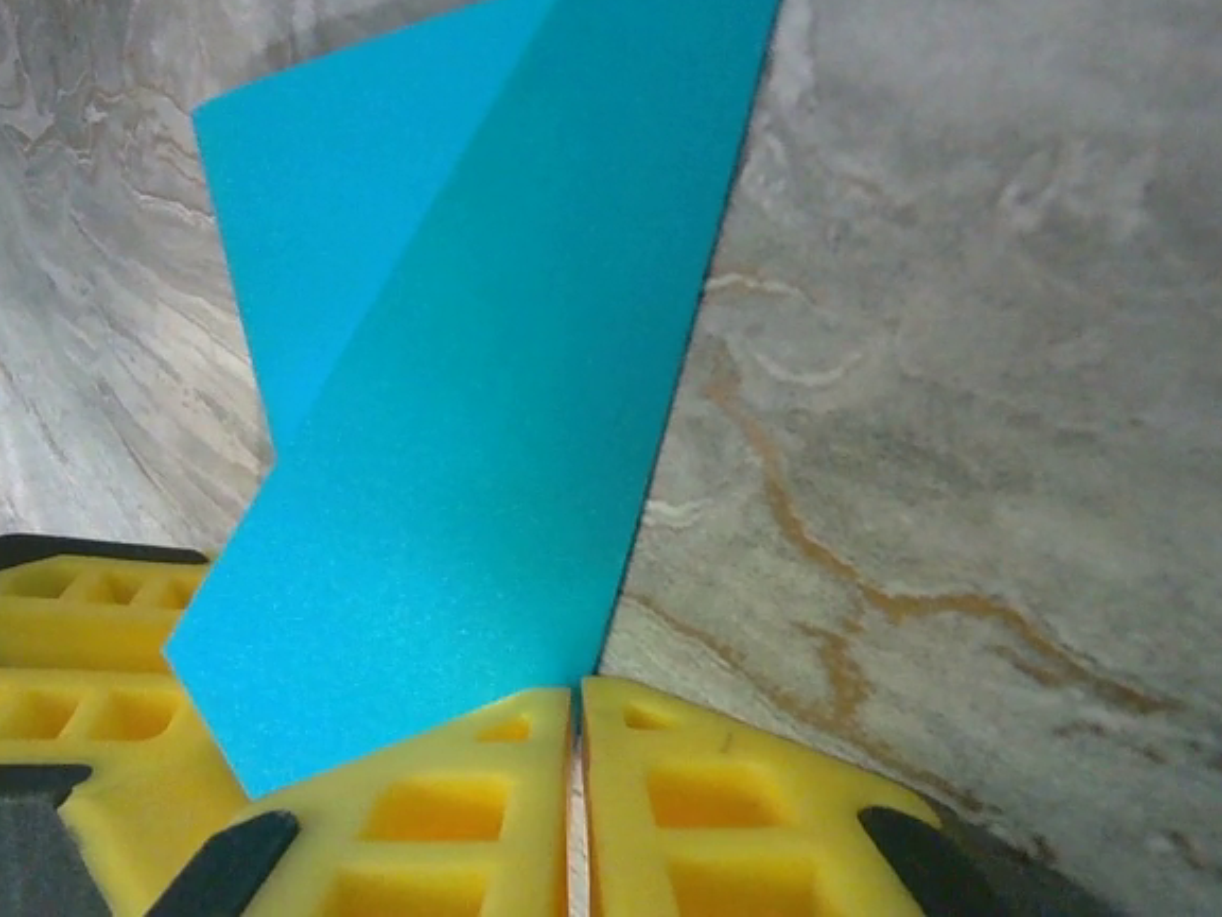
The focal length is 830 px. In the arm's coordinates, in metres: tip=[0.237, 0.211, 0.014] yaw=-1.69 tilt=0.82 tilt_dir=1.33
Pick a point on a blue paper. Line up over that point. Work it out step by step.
Blue paper: at (423, 565)
Where the gripper would land: (594, 711)
Error right in the picture ≈ -0.013 m
Error up in the picture ≈ 0.019 m
Picture right, in the arm's axes = (cos(yaw), sin(yaw)) = (cos(-1.69), sin(-1.69)) = (-0.119, -0.993)
Picture up, in the arm's axes = (-sin(yaw), cos(yaw)) = (0.993, -0.119)
Move = error right × picture right + error up × picture up = -0.013 × (-0.119, -0.993) + 0.019 × (0.993, -0.119) = (0.020, 0.011) m
Goal = tip + move = (0.237, 0.211) + (0.020, 0.011) = (0.257, 0.222) m
Distance to move = √(0.020² + 0.011²) = 0.023 m
Already lined up (within 0.02 m)? 0.023 ≥ 0.02, so no
